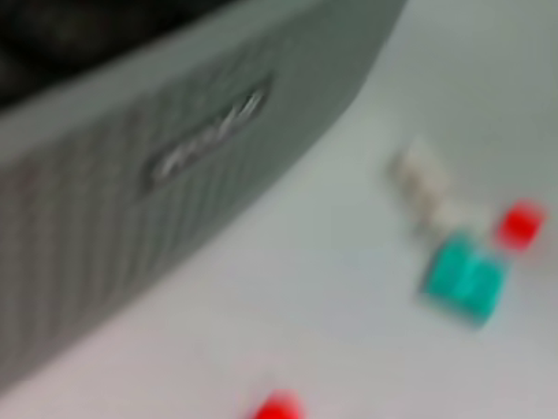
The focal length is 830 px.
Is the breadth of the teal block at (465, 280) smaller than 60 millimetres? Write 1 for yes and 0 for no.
1

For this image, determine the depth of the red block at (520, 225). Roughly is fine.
419 millimetres

